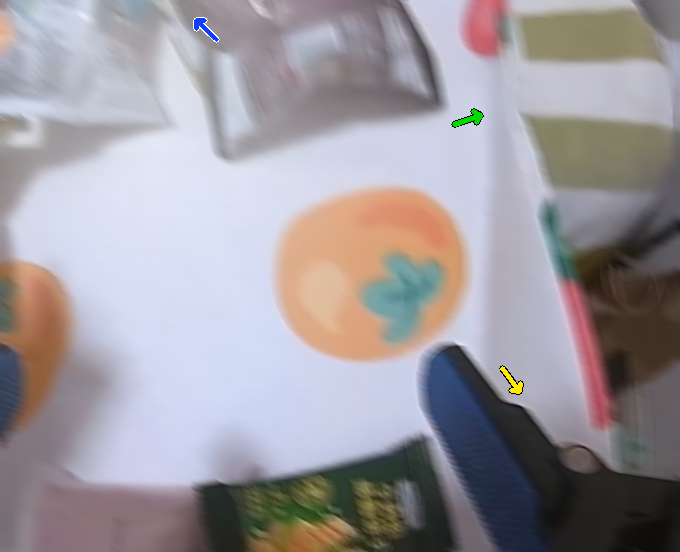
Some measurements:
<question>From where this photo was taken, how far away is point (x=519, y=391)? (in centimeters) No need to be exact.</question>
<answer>20 cm</answer>
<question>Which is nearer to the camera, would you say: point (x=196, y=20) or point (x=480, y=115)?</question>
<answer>point (x=196, y=20)</answer>
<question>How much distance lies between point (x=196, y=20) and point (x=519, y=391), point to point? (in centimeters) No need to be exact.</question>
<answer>23 cm</answer>
